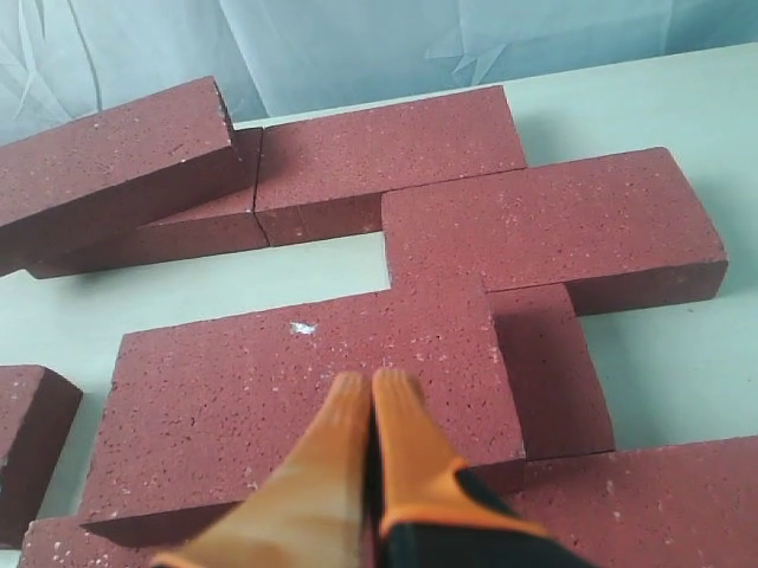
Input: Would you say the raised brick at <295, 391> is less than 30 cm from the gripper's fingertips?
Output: Yes
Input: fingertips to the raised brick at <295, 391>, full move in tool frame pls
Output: Left by 4.4 cm, then down by 11.6 cm, then forward by 18.7 cm
